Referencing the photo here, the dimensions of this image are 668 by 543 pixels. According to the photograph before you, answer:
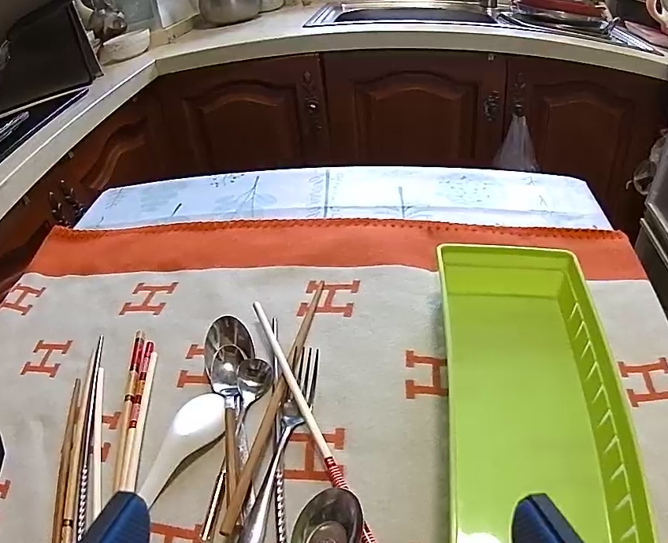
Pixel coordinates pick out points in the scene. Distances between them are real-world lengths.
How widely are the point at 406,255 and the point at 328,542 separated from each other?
26.1 cm

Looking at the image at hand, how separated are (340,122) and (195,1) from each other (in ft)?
1.90

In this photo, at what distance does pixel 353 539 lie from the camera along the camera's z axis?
0.752 feet

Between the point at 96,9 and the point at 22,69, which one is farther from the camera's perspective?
the point at 96,9

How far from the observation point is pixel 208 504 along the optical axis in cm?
26.1

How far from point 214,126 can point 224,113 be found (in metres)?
0.04

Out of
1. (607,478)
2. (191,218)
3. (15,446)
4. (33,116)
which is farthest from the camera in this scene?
(33,116)

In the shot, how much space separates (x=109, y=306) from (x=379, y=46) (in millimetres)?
679

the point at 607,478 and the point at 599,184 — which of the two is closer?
the point at 607,478

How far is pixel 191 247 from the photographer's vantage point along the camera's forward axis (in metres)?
0.47

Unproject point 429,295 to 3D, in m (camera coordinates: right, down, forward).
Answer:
(0.078, 0.018, 0.388)

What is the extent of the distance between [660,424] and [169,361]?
369mm

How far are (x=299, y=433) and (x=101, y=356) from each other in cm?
19.1

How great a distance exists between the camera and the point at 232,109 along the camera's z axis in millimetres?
938

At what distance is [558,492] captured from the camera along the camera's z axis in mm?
244

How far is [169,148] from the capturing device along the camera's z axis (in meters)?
0.98

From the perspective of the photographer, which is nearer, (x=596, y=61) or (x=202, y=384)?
(x=202, y=384)

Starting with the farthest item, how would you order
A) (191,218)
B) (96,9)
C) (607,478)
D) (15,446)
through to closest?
(96,9) > (191,218) > (15,446) > (607,478)

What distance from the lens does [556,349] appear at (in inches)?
12.97

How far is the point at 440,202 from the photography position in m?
0.51

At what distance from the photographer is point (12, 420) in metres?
0.32

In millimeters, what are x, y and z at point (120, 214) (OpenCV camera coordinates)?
(-267, -80, 564)

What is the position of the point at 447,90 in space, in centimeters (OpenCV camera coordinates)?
(21.5, -35.9, 87.6)
